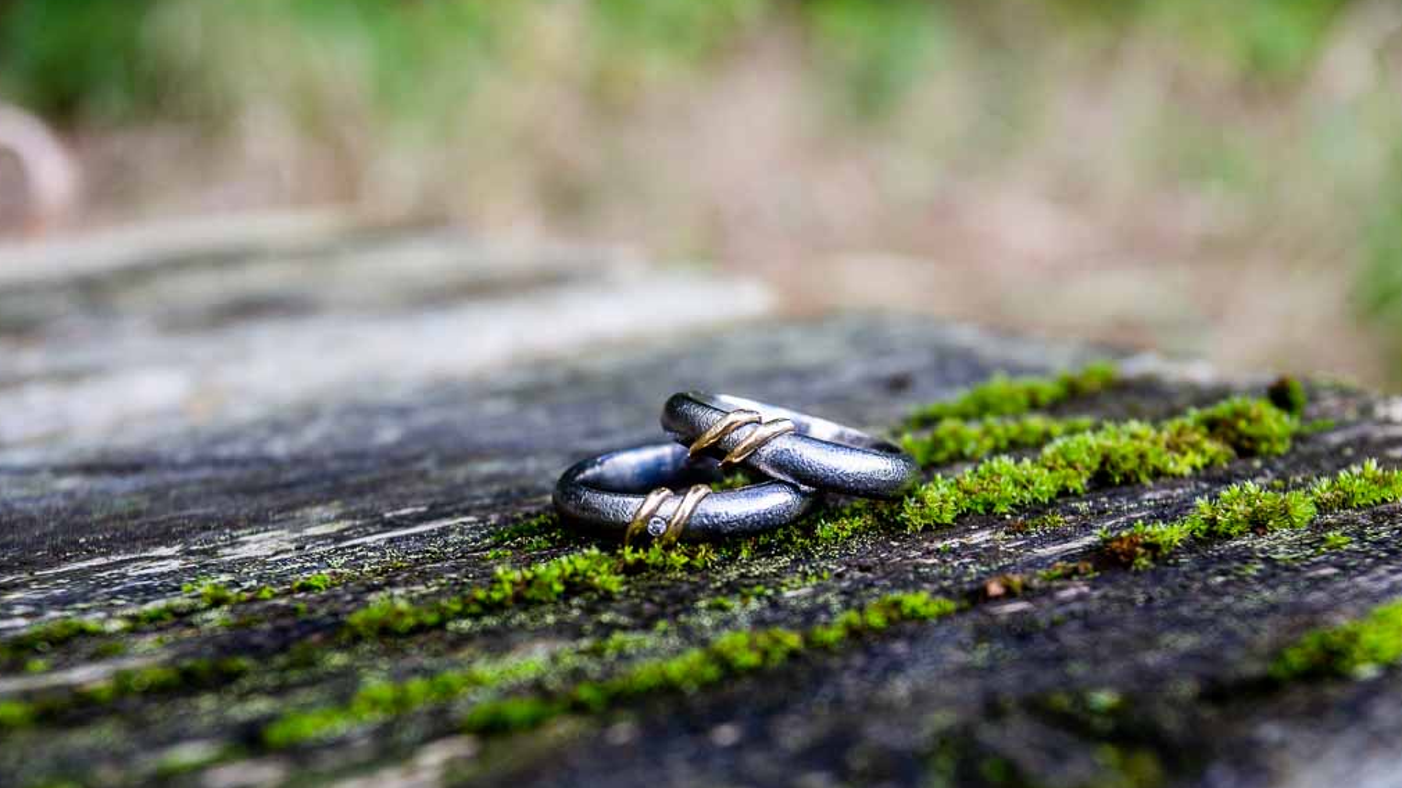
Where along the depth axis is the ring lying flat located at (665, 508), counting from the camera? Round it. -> 0.14 meters
